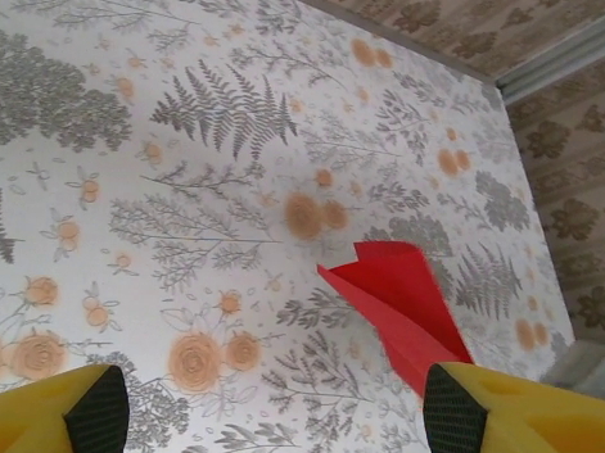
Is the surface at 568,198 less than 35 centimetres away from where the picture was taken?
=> Nope.
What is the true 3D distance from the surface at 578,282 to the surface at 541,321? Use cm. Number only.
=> 16.1
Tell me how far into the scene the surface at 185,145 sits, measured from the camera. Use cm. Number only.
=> 41.0
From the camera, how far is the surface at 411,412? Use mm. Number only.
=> 485
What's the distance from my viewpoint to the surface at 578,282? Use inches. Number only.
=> 31.8
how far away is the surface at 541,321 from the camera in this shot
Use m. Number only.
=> 0.696
